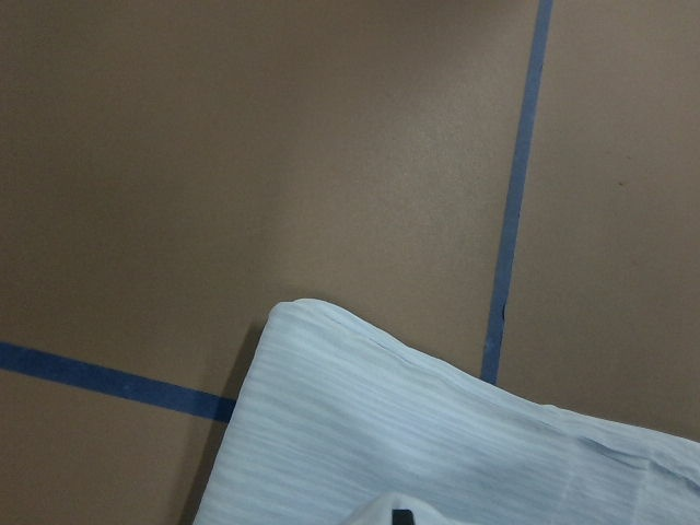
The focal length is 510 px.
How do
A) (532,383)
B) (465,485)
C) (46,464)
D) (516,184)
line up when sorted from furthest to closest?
(516,184) > (532,383) > (465,485) > (46,464)

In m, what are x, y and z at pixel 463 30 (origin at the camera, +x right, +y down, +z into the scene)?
(0.066, -0.138, 0.298)

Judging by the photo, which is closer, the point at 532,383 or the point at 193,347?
the point at 193,347

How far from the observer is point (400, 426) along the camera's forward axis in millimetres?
234

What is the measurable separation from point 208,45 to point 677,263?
302 mm

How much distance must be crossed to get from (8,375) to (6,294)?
0.104 ft

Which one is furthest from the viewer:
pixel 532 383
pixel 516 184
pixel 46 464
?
pixel 516 184

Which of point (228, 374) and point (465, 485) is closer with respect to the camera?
point (228, 374)

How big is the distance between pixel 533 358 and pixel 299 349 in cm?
12.9

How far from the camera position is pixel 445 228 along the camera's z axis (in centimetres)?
26.9

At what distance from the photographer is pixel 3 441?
191 mm

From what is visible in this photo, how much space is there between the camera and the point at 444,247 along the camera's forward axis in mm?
267

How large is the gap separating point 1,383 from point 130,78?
0.140 metres

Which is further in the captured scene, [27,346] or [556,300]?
[556,300]

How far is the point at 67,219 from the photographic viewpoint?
8.35 inches

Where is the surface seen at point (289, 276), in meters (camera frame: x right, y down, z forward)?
(-0.029, 0.005, 0.238)

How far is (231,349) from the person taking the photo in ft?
0.733

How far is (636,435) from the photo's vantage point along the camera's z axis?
274mm

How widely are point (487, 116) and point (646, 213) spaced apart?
12.2 cm

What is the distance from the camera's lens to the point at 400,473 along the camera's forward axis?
23.1 centimetres

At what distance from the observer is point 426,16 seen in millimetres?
292

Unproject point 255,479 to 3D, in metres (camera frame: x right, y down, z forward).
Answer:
(-0.039, 0.087, 0.207)

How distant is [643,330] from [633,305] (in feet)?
0.051
